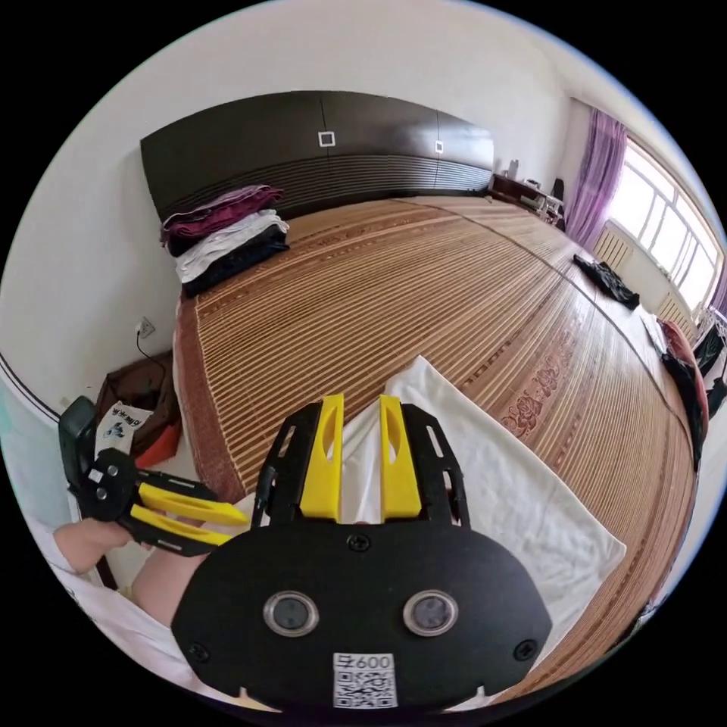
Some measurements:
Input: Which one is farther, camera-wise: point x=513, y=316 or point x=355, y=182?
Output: When point x=513, y=316 and point x=355, y=182 are compared by camera distance, the farther is point x=355, y=182.
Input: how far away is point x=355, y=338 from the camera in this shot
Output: Relative to the camera, point x=355, y=338 sits at a depth of 42 cm.
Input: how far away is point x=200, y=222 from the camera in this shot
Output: Point x=200, y=222 has a depth from the camera of 38 cm.
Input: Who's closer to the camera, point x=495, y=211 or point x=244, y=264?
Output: Of point x=495, y=211 and point x=244, y=264, the camera is closer to point x=244, y=264.
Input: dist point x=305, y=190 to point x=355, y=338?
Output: Between point x=305, y=190 and point x=355, y=338, the distance is 104 cm.
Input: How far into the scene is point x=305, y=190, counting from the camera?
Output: In camera coordinates, point x=305, y=190 has a depth of 86 cm.
